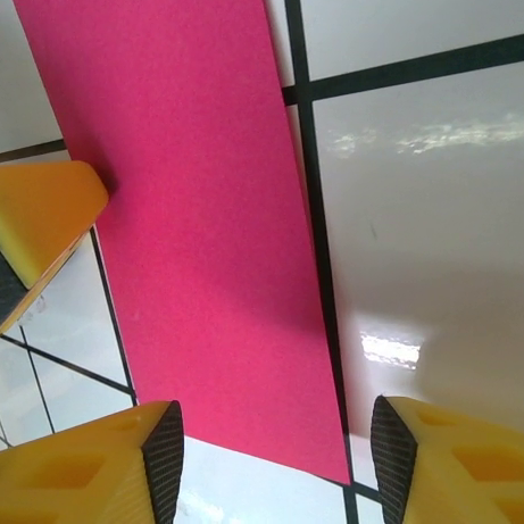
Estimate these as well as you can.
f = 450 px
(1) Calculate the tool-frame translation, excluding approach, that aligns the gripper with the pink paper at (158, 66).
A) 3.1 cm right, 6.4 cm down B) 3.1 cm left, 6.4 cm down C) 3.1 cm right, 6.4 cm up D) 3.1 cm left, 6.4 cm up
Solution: D) 3.1 cm left, 6.4 cm up
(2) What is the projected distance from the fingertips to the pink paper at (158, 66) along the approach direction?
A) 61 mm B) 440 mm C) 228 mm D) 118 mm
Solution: A) 61 mm
